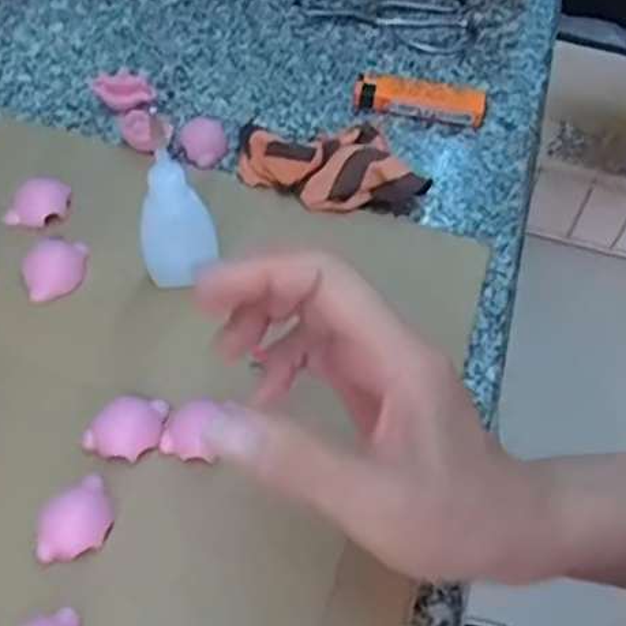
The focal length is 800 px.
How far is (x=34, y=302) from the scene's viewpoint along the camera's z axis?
1.244ft

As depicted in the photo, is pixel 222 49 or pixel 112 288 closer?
pixel 112 288

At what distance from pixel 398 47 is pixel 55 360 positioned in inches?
12.10

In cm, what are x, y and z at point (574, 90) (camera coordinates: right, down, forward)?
(48.2, -40.8, 148.2)

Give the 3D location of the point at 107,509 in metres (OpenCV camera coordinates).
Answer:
(-0.082, 0.079, 0.316)

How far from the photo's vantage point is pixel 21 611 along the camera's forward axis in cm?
29.0

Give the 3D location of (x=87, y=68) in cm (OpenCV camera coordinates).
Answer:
(-13.8, -14.9, 49.7)

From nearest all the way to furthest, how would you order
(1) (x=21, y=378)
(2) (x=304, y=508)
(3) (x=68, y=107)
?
(2) (x=304, y=508), (1) (x=21, y=378), (3) (x=68, y=107)

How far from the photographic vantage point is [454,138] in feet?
1.57

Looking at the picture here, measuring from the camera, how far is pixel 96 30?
0.52 m

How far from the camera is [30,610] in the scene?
0.29m

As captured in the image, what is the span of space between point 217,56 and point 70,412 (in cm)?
26.6

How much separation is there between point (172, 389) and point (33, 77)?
0.24 metres

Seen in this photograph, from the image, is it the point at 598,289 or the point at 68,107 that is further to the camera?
the point at 598,289

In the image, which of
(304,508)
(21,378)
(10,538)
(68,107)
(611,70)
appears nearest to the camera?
(304,508)

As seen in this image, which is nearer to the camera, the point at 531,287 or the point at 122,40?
the point at 122,40

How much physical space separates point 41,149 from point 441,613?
32.1cm

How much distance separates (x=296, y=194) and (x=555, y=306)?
1164mm

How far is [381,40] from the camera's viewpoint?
1.737 ft

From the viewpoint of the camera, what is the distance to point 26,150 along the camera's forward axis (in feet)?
1.46

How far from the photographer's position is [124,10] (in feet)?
1.75

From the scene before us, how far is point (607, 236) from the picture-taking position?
4.471 feet

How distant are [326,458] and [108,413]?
0.431 ft
